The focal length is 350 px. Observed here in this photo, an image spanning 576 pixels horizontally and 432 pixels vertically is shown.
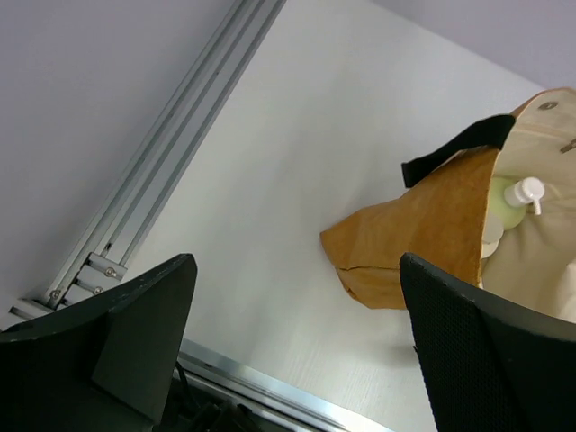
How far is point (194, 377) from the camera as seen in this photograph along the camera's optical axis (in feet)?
1.538

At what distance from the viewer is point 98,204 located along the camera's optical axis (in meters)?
0.541

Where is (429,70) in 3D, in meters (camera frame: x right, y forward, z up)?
(0.262, 0.667, 0.279)

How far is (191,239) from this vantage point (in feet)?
1.691

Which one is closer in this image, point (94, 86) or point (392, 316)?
point (94, 86)

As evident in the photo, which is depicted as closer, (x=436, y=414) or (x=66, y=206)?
(x=436, y=414)

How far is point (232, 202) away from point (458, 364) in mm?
469

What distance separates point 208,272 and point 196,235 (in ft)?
0.189

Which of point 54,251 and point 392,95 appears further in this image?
point 392,95

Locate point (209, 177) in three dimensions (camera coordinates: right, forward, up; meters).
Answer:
(-0.129, 0.545, 0.060)

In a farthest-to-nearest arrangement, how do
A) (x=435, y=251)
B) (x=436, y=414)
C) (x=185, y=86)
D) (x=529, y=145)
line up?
(x=185, y=86) → (x=529, y=145) → (x=435, y=251) → (x=436, y=414)

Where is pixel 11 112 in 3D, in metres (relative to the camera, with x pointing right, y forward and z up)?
(-0.270, 0.333, 0.099)

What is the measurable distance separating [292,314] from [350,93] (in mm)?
395

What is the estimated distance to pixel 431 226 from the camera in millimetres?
308

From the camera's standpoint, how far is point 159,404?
0.376ft

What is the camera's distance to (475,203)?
0.879 ft

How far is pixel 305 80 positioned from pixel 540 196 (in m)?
0.404

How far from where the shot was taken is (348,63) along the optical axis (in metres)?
0.643

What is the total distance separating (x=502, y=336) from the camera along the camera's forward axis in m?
0.075

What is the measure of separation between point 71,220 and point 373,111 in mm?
516

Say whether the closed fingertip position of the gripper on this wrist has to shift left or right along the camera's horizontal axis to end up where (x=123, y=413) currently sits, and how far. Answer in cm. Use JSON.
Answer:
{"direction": "left", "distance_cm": 4.5}

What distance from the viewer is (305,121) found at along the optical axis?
1.958 feet

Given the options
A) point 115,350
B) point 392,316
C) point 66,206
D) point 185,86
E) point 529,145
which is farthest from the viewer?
point 185,86

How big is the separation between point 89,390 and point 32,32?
369 mm

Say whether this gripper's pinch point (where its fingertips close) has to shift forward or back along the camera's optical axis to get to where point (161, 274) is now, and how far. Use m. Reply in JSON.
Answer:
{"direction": "back", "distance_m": 0.030}

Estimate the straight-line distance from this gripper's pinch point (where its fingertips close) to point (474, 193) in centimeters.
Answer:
19.2

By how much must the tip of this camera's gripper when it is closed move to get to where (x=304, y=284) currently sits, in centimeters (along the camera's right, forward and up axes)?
(1.7, 37.2, -8.2)
